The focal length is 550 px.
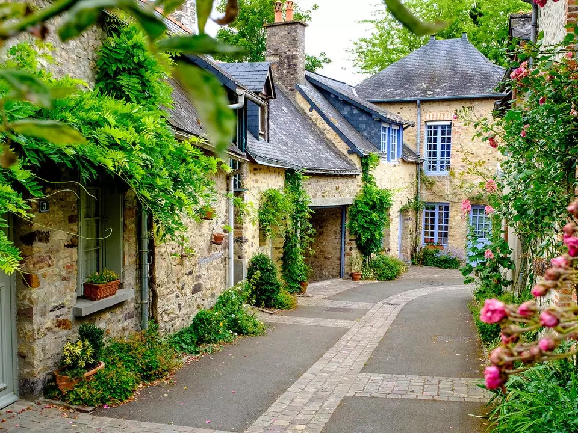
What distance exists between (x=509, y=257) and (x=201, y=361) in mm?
6384

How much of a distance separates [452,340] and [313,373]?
3.06 m

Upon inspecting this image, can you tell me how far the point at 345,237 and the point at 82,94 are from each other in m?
12.9

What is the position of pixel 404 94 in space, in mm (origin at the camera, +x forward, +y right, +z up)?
(21901, 4620, 4881)

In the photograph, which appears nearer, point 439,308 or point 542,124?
point 542,124

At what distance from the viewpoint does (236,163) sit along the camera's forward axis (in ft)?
37.0

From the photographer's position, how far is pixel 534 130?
510 centimetres

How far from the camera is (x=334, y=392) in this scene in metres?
6.95

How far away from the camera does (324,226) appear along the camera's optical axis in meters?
17.7

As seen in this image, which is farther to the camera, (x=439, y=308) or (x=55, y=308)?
(x=439, y=308)

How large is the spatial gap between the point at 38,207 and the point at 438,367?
5.65 meters

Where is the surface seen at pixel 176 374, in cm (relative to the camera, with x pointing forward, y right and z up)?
(743, -149, -210)

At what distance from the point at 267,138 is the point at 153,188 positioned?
7.40 meters

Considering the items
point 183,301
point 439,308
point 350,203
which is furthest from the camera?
point 350,203

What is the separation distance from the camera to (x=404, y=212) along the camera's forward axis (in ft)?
69.8

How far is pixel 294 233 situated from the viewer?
13.9 metres

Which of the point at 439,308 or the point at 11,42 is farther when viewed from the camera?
the point at 439,308

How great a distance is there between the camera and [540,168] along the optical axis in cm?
580

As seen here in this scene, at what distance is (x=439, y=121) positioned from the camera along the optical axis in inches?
850

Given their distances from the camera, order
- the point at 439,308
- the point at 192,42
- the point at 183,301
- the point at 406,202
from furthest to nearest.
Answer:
the point at 406,202 > the point at 439,308 > the point at 183,301 > the point at 192,42

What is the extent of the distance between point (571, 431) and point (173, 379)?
190 inches

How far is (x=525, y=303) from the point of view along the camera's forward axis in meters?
1.44

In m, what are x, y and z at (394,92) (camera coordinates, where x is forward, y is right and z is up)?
(22.15, 4.23, 4.98)
